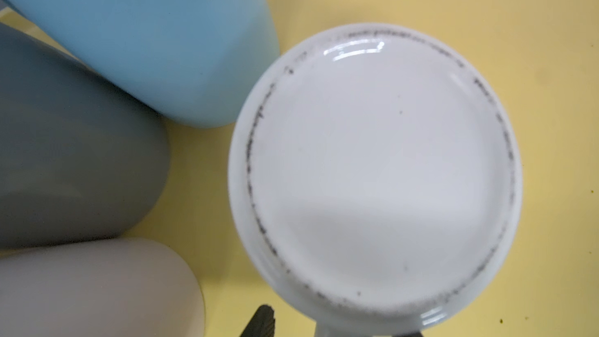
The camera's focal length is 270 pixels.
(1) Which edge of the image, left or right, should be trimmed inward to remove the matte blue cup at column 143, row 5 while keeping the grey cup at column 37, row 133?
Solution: right
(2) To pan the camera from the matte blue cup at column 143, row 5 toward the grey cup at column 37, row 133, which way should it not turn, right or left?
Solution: right
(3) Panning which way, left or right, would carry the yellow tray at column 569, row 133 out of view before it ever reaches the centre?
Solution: left
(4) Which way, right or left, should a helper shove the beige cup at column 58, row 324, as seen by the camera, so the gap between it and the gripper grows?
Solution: left
